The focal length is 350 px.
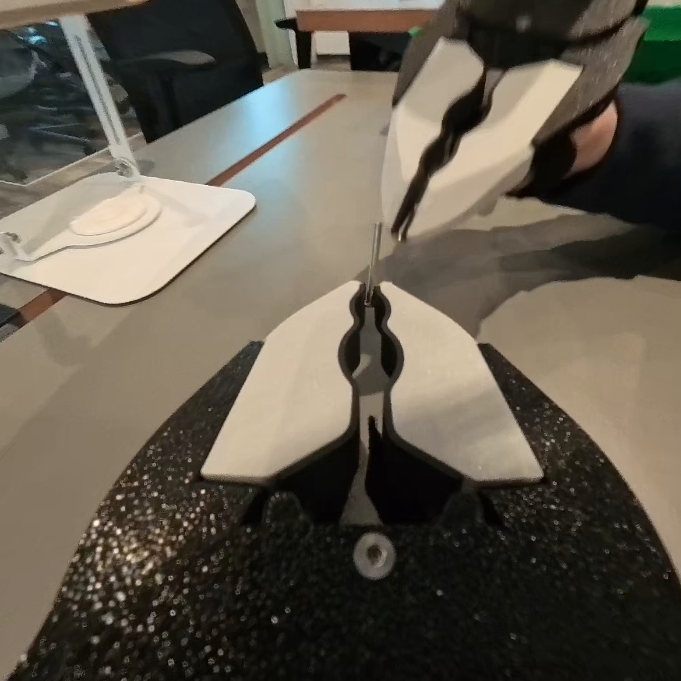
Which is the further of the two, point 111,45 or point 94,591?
point 111,45

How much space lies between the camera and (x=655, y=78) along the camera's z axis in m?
0.28

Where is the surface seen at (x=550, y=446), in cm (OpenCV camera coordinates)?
(4.2, 2.0, 6.8)

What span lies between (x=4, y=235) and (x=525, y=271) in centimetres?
39.2

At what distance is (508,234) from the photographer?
27.1 cm

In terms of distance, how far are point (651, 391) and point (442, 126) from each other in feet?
0.56

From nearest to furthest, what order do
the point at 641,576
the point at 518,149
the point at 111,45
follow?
the point at 641,576 → the point at 518,149 → the point at 111,45

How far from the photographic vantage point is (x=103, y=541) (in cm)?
6.1

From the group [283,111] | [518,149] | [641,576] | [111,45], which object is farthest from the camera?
[111,45]

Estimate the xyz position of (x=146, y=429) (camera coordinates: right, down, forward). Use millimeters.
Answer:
(-99, 44, 199)

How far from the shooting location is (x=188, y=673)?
1.78 inches

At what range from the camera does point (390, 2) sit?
2.045 ft

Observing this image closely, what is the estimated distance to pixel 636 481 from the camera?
0.491 feet

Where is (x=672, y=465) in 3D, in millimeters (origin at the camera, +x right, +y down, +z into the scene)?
(151, 55, 151)

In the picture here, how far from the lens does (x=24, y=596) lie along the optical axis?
158 mm

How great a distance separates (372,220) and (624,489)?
10.98 inches

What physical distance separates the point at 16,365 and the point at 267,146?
34.8cm

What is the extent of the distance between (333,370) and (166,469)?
38 millimetres

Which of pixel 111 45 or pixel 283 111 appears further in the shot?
pixel 111 45

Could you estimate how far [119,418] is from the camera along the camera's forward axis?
0.674 ft

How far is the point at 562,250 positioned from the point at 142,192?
1.323 feet

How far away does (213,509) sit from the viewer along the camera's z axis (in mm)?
64
